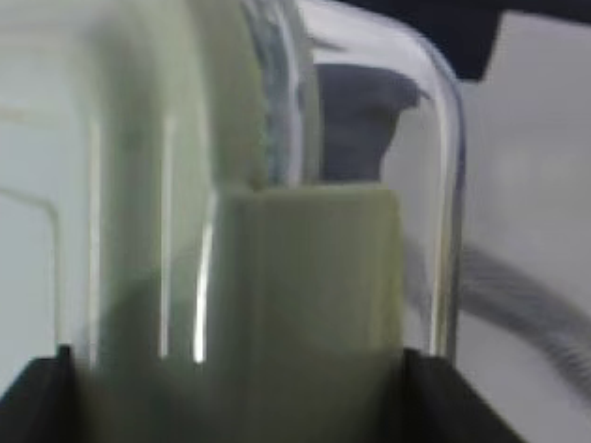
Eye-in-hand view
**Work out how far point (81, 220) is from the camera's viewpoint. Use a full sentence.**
Point (81, 220) appears at a camera distance of 4.3 inches.

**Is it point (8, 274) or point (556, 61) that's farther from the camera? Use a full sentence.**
Of point (8, 274) and point (556, 61), the one with the larger depth is point (556, 61).

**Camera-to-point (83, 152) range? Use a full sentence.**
Looking through the camera, point (83, 152) is about 4.3 inches away.

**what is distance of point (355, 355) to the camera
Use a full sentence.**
Looking through the camera, point (355, 355) is about 4.2 inches away.

